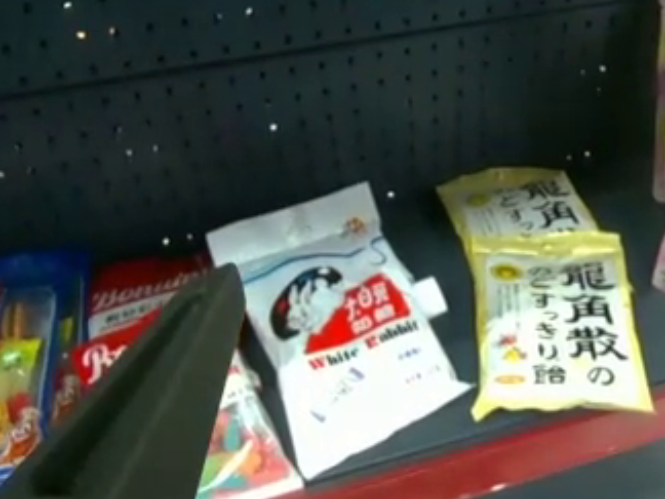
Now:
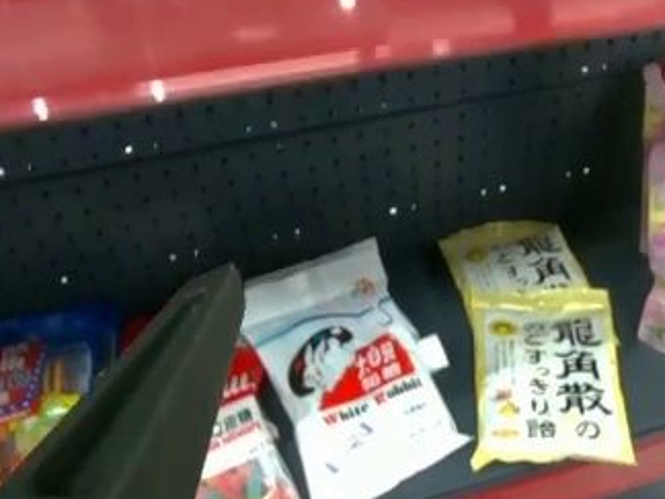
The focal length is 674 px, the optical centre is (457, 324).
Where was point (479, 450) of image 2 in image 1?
[481, 398]
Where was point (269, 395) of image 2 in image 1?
[250, 339]
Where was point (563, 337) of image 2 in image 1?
[572, 281]
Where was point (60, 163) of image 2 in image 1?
[18, 82]
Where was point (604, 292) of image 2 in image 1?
[616, 236]
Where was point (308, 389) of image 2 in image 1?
[293, 331]
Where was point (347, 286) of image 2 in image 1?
[337, 226]
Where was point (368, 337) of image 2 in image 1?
[359, 278]
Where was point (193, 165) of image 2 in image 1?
[167, 89]
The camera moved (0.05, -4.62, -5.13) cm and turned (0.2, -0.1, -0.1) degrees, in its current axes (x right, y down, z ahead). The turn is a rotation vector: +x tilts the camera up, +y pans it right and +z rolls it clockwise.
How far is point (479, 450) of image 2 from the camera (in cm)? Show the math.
In image 1: (481, 398)
Lens distortion: small
With the camera's turn undone = (481, 398) rotated by (-0.2, 0.1, 0.1) degrees = (482, 400)
Parallax in y = 400 − 450 = -50 px
Pixels from centre = 400 − 324 = 76 px
Depth = (focal length × move down − pixels from centre × move ahead) / parallax = (674 × (-4.62) − 76 × (-5.13)) / (-50) = (-3113.88 − (-389.88)) / (-50) = -2724 / (-50) = 54.5 cm
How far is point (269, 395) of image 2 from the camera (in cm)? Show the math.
In image 1: (250, 339)
Lens distortion: small
With the camera's turn undone = (250, 339) rotated by (-0.2, 0.1, 0.1) degrees = (251, 341)
Parallax in y = 341 − 395 = -54 px
Pixels from centre = 341 − 324 = 17 px
Depth = (focal length × move down − pixels from centre × move ahead) / parallax = (674 × (-4.62) − 17 × (-5.13)) / (-54) = (-3113.88 − (-87.21)) / (-54) = -3026.67 / (-54) = 56.0 cm
